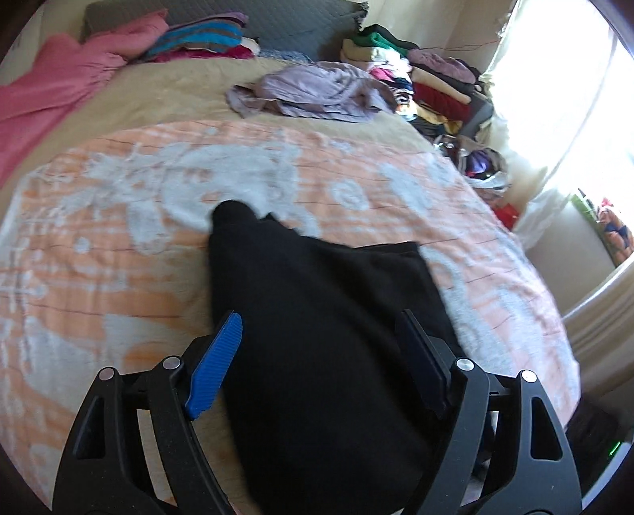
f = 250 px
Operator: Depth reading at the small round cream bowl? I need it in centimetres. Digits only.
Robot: No small round cream bowl visible
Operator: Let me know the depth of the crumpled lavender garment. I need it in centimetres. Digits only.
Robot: 54.1
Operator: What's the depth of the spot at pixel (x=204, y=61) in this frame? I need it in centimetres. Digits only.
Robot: 82.4
